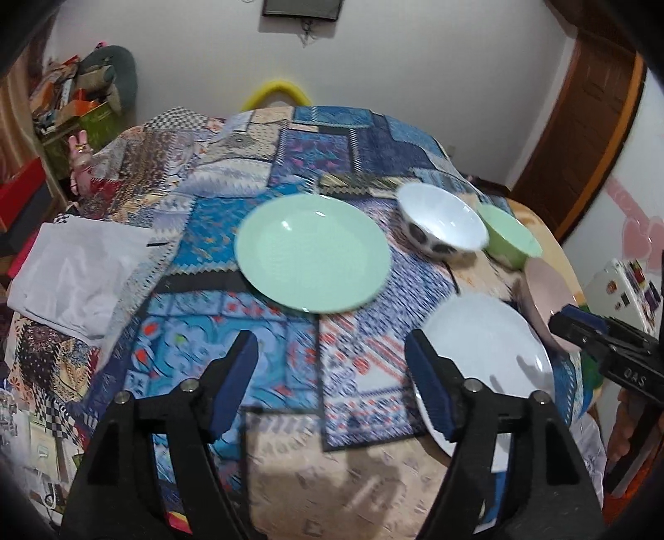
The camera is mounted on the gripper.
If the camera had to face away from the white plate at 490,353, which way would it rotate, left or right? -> Left
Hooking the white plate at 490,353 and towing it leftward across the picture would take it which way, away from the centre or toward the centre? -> Toward the centre
